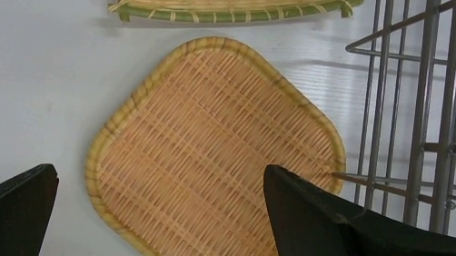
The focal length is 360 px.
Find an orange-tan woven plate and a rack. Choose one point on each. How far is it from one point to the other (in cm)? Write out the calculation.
Orange-tan woven plate: pixel (177, 161), depth ≈ 32.3 cm
Rack: pixel (385, 47), depth ≈ 25.5 cm
Offset in the image plane ≈ 17.4 cm
Depth offset = 32.3 - 25.5 = 6.8 cm
Distance = sqrt(offset in the image plane^2 + depth offset^2) = sqrt(17.4^2 + 6.8^2) = 18.7 cm
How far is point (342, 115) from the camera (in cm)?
33.9
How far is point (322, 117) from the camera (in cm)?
31.4
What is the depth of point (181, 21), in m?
0.314
